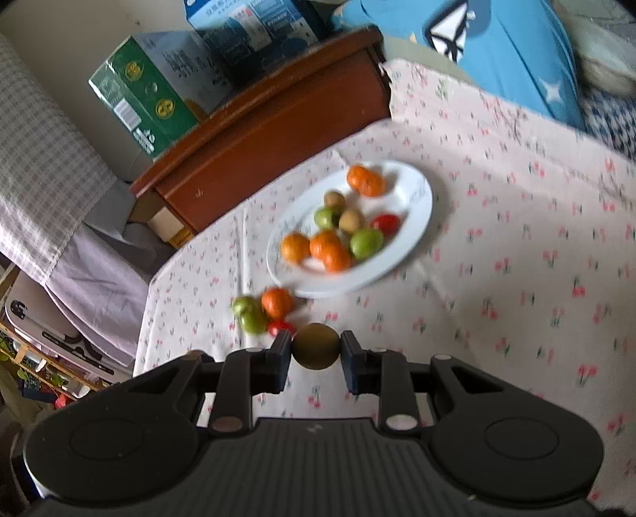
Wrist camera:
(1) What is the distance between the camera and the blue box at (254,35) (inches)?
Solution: 19.5 inches
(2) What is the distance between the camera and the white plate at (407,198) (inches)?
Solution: 12.0 inches
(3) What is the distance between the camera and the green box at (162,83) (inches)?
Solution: 13.5 inches
